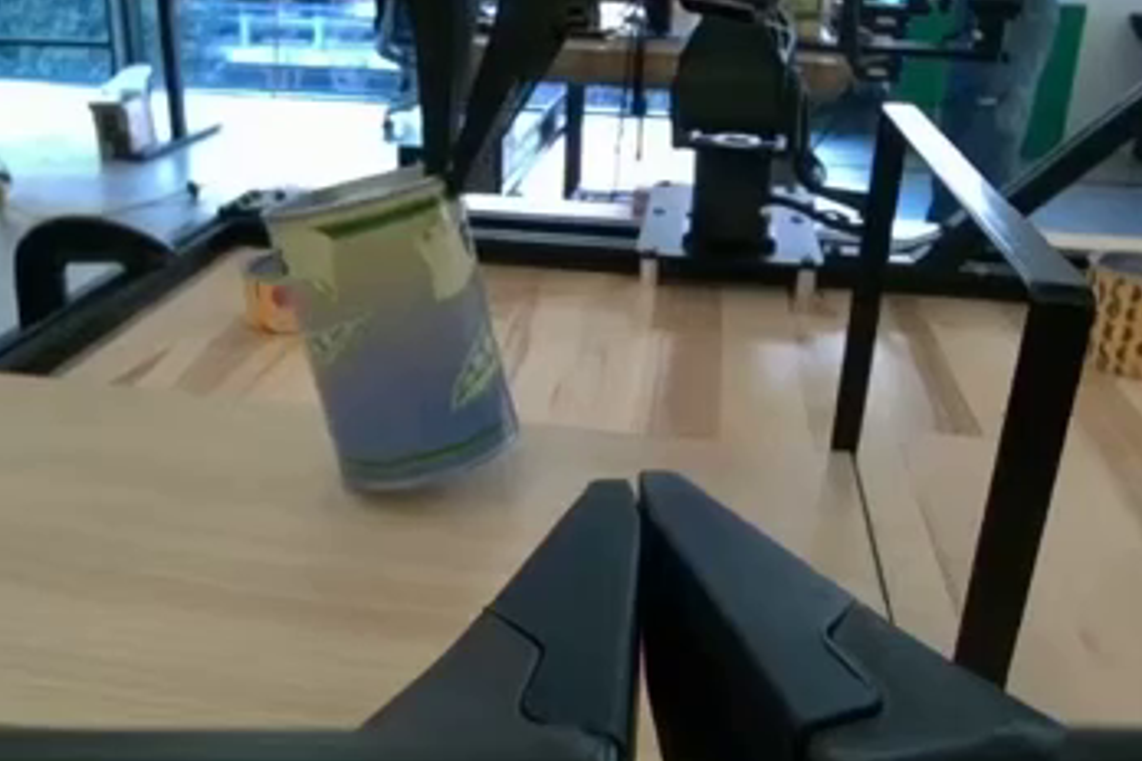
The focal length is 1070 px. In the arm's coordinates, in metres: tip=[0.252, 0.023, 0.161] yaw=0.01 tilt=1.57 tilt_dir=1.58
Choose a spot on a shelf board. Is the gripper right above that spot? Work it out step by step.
Shelf board: pixel (195, 562)
Spot straight below the gripper: below the image
Gap right in the image ≈ -0.113 m
Gap up in the image ≈ 0.195 m
Image right, in the arm's axes = (cos(yaw), sin(yaw)) = (cos(0.01), sin(0.01)) = (1.000, 0.010)
Image up, in the arm's axes = (-sin(yaw), cos(yaw)) = (-0.010, 1.000)
Move = gap right × image right + gap up × image up = -0.113 × (1.000, 0.010) + 0.195 × (-0.010, 1.000) = (-0.115, 0.194) m
Target = tip + move = (0.252, 0.023) + (-0.115, 0.194) = (0.137, 0.217) m
Distance to move = √((-0.115)² + 0.194²) = 0.226 m
Lined up (within 0.02 m)? 0.226 ≥ 0.02, so no
